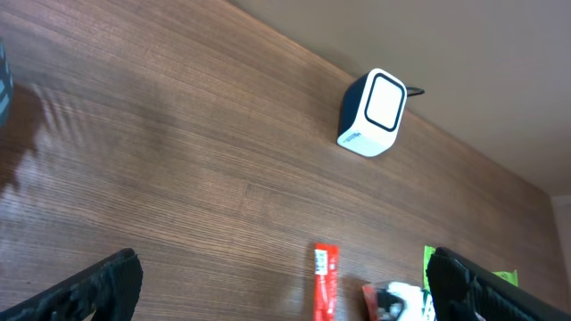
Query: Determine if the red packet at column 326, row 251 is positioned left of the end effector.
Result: No.
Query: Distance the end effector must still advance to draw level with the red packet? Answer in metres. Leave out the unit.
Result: 0.252
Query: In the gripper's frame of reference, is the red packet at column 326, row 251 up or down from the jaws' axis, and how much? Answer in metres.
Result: down by 0.232
